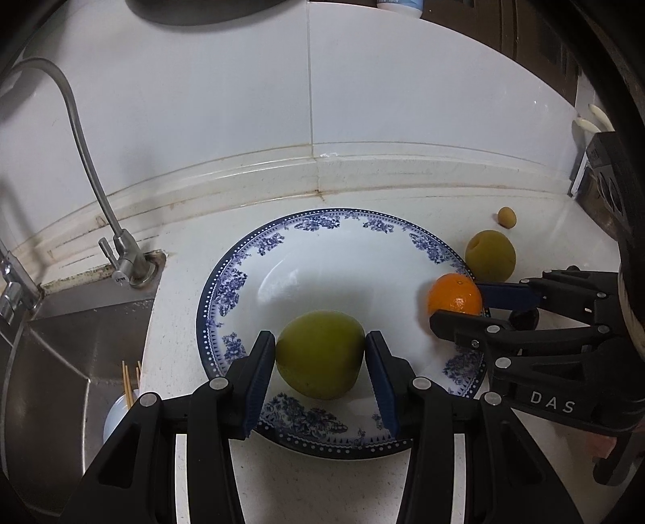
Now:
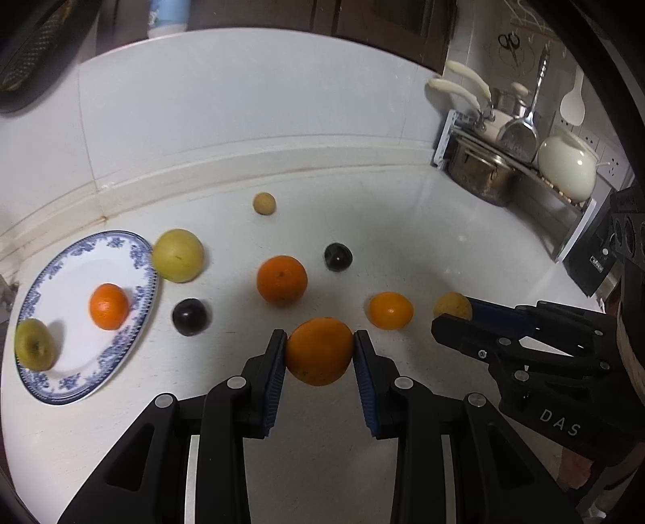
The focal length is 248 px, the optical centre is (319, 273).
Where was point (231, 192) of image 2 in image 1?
[461, 197]
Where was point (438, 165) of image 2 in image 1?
[573, 196]
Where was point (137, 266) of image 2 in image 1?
[435, 260]
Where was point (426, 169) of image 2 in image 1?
[563, 198]
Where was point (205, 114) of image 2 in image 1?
[443, 112]
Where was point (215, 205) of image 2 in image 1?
[457, 208]
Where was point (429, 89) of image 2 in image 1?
[575, 126]
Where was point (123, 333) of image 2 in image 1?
hidden
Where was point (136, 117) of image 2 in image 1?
[380, 90]
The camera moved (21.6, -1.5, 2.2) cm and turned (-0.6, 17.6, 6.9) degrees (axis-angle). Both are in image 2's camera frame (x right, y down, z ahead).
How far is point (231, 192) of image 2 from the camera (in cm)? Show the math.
Match in image 1: (461, 197)
Lens distortion: too large to triangulate
Estimated depth ≈ 32.8 cm
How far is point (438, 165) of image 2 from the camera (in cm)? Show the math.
Match in image 1: (573, 196)
Lens distortion: too large to triangulate
Estimated depth ≈ 54.2 cm
